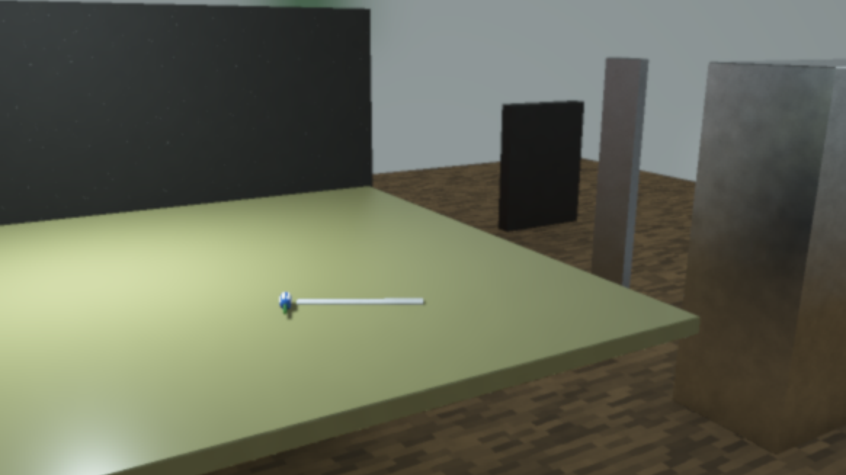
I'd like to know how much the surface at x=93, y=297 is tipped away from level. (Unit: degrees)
Roughly 0 deg

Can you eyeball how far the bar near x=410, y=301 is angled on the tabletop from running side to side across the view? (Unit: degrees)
Roughly 1 deg

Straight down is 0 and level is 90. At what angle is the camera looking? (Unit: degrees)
Roughly 75 deg

